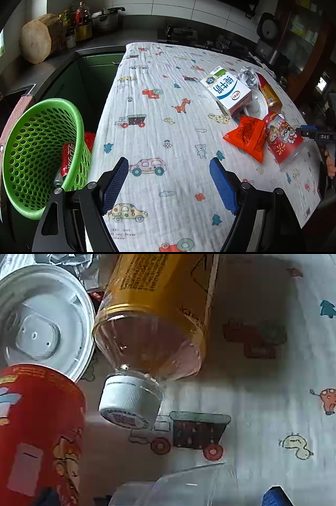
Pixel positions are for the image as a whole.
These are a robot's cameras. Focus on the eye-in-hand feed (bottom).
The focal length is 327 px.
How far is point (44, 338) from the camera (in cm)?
20.4
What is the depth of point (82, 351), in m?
0.200
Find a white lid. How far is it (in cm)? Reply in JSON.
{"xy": [32, 327], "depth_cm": 20.7}
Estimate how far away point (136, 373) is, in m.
0.160
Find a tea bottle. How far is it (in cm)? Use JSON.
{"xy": [164, 284], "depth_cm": 16.0}
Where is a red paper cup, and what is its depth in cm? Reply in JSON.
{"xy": [16, 465], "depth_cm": 12.3}
